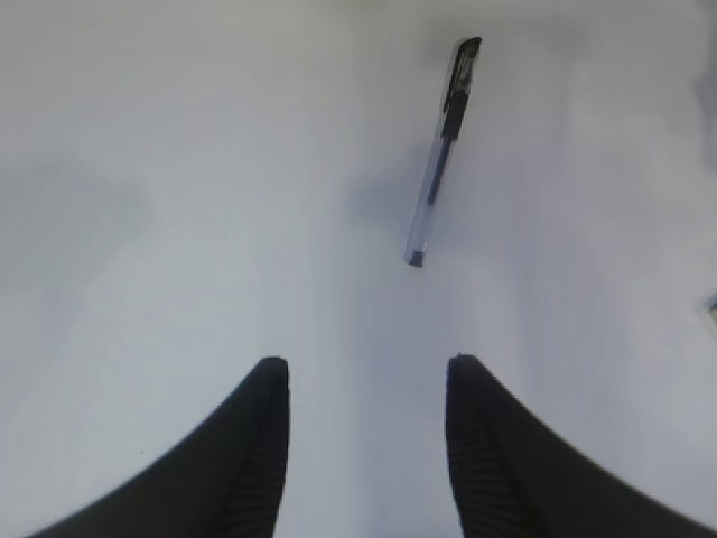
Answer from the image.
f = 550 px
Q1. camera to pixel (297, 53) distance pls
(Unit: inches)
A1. 13.3 in

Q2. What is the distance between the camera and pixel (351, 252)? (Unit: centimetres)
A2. 33.1 cm

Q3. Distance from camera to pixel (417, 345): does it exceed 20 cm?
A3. Yes

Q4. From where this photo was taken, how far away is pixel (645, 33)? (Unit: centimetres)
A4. 37.8 cm

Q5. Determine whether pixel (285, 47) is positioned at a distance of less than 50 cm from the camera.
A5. Yes

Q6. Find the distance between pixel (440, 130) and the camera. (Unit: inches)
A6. 13.7 in

